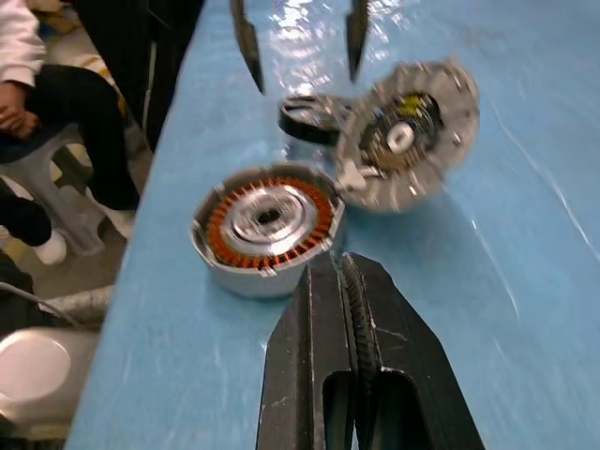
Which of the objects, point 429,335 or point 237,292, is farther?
point 237,292

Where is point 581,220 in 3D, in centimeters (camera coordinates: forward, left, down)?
(23.5, -18.2, -0.6)

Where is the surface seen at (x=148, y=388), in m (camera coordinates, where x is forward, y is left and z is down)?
(0.194, 0.075, 0.082)

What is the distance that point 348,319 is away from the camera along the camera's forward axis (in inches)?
2.81

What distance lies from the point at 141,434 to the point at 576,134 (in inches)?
14.23

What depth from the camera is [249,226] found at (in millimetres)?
225

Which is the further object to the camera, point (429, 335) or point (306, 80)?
point (306, 80)

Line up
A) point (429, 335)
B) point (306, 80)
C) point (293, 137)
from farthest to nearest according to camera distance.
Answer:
point (306, 80), point (293, 137), point (429, 335)

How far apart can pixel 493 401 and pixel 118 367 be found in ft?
0.621

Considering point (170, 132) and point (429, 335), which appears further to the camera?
point (170, 132)

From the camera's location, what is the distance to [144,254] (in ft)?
0.840

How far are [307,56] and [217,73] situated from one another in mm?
112

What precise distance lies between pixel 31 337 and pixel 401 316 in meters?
0.389

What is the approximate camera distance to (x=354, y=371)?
0.205 feet

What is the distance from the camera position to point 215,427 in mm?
178

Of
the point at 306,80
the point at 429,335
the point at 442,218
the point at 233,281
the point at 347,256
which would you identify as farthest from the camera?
the point at 306,80

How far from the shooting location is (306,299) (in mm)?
77

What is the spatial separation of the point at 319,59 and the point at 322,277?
416 mm

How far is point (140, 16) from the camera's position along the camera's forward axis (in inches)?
34.41

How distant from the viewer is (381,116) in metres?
0.227

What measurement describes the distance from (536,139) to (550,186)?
5.7 centimetres

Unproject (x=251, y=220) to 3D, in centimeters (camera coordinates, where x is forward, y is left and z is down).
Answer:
(22.8, 2.6, -0.5)

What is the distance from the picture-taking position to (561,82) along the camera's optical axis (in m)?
0.348
